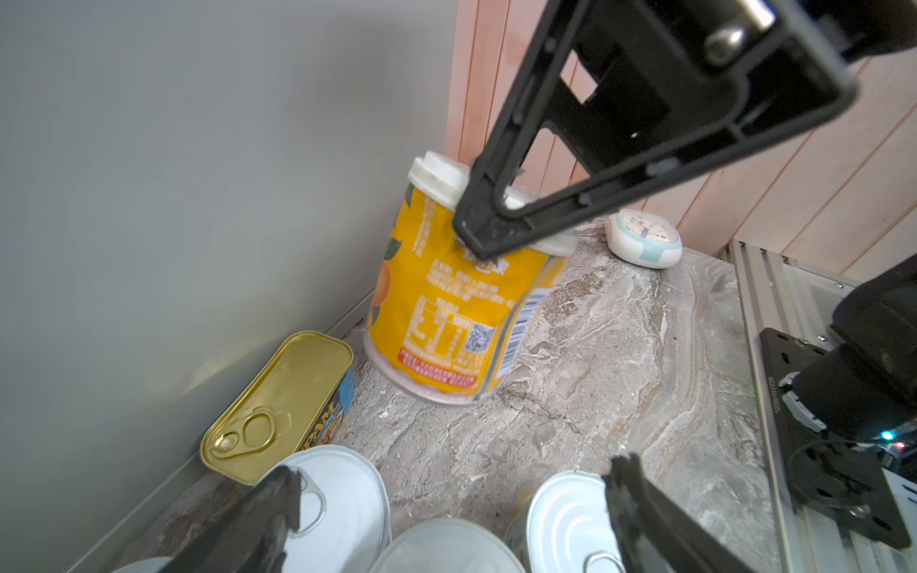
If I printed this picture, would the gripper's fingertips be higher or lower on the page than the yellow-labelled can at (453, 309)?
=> lower
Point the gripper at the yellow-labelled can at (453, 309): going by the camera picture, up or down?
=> up
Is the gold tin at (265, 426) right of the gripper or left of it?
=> left
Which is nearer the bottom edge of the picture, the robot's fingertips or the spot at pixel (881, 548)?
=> the spot at pixel (881, 548)
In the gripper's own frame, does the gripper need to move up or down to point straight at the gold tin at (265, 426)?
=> down
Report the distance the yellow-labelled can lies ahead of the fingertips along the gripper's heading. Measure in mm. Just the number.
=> 30
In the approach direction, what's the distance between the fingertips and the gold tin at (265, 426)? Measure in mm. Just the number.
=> 85
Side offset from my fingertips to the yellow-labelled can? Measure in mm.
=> right: 3
